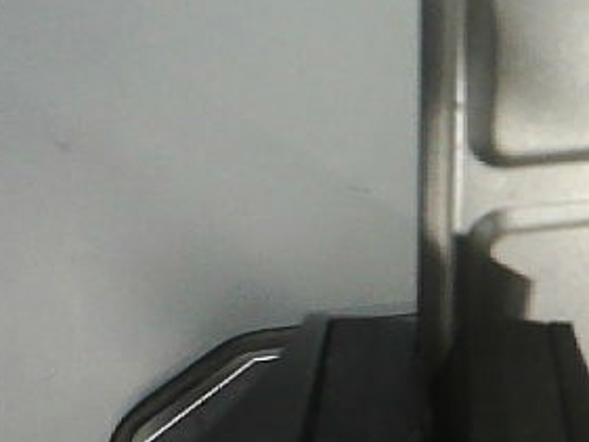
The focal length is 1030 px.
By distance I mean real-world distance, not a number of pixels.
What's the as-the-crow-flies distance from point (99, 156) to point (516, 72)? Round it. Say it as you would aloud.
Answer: eighty-three centimetres
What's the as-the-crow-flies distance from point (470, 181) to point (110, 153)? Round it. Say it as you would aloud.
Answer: eighty-three centimetres
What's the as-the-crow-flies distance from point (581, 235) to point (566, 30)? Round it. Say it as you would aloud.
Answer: four centimetres
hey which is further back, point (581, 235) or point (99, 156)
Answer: point (99, 156)
